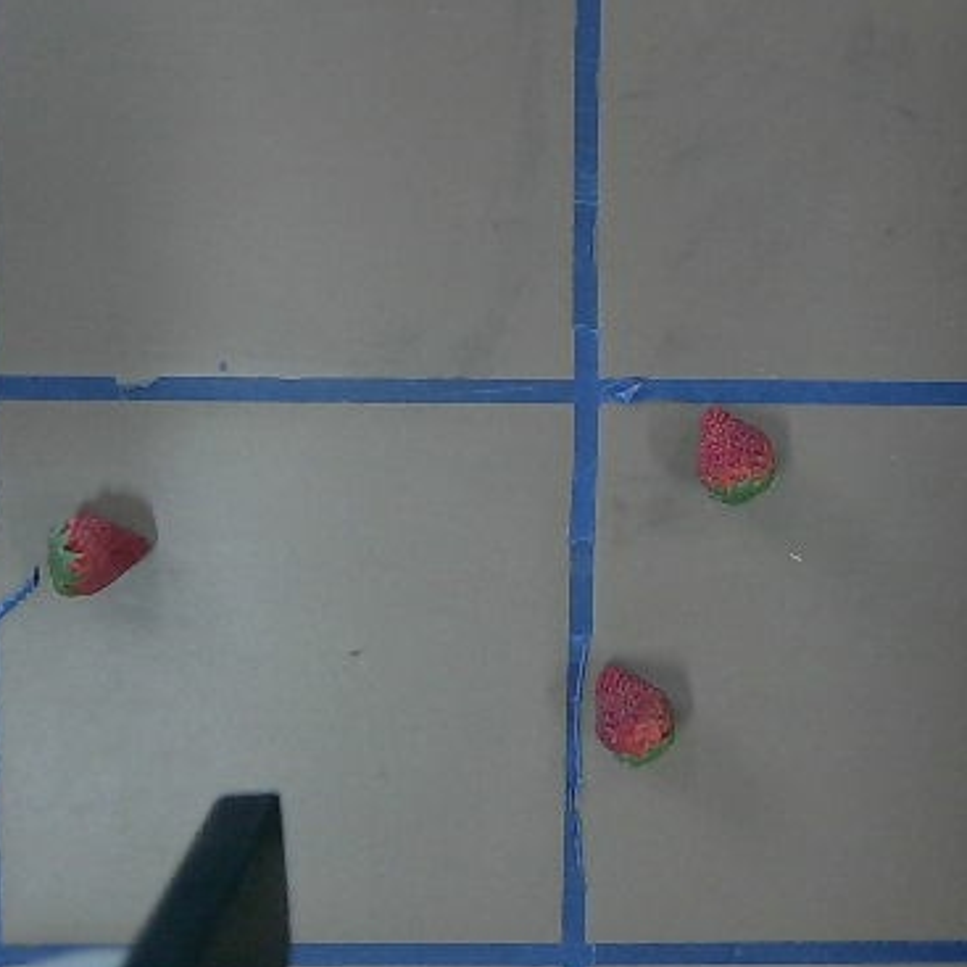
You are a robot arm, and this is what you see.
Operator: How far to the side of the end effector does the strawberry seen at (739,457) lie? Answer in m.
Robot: Right by 0.055 meters.
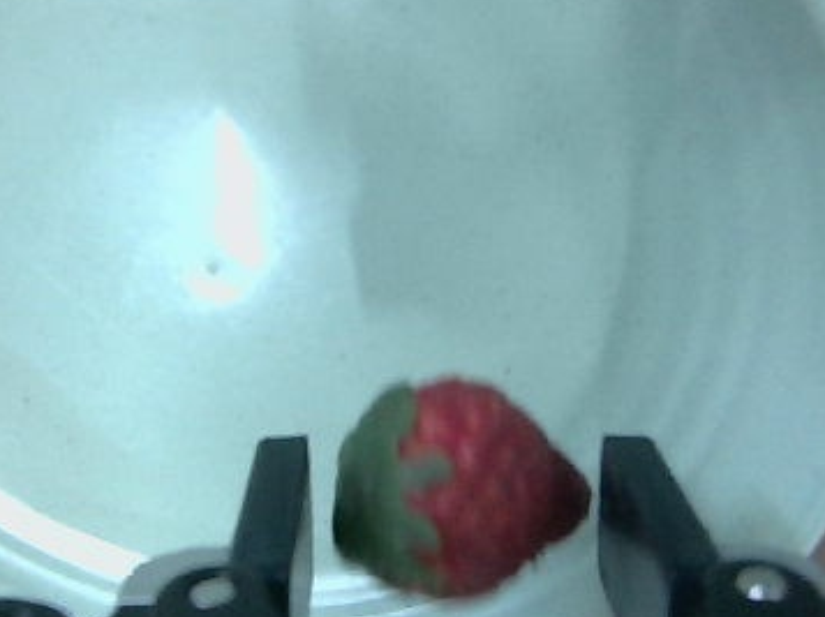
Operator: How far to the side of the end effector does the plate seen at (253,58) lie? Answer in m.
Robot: Left by 0.032 meters.
